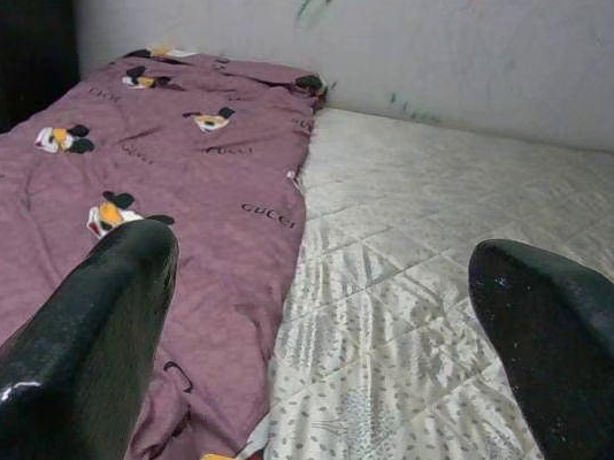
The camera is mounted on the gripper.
> The spot at (x=457, y=151) is how far from the camera (cm)?
128.3 cm.
> Give me the depth of the spot at (x=17, y=170). Report lengths in cm.
82.1 cm.
> dist the spot at (x=457, y=151) to the spot at (x=206, y=391) (cm)?
102.9 cm.
> Work out how far the spot at (x=194, y=147) is from the camera's viewpoint. Report lengths in cm.
98.3 cm.
> Let me know the depth of the spot at (x=206, y=391). Report lengths in cm.
47.6 cm.
> What's the distance to the spot at (x=321, y=352) from the camera position (cm)?
59.0 cm.
> please estimate depth for the spot at (x=48, y=221)
Report lengths in cm.
70.1 cm.
> I'm wondering how far the spot at (x=321, y=352) is from the spot at (x=194, y=147). Report lengths in cm.
57.2 cm.
